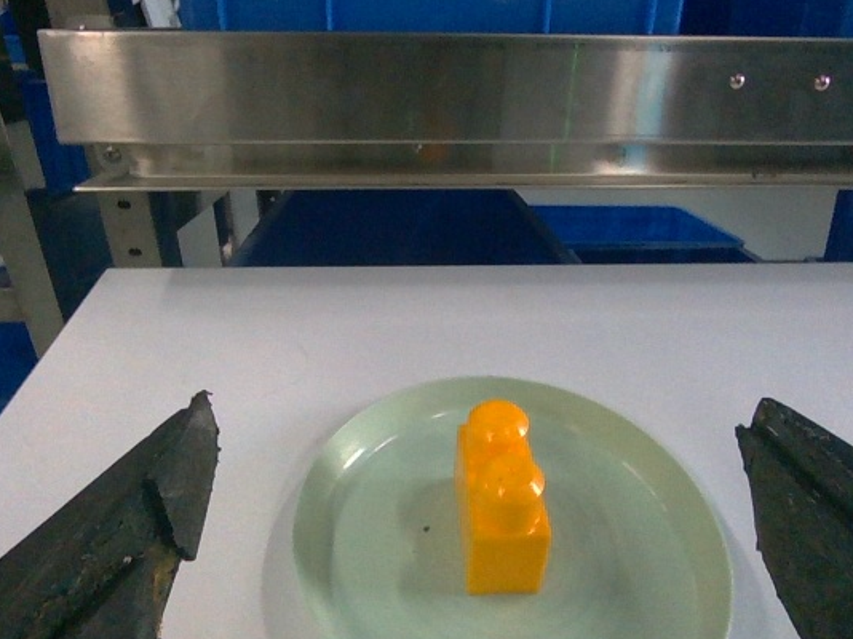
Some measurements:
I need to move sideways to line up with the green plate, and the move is 8.4 cm to the right.
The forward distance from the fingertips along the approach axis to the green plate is 8.9 cm.
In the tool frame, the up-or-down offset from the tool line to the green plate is 17.2 cm down.
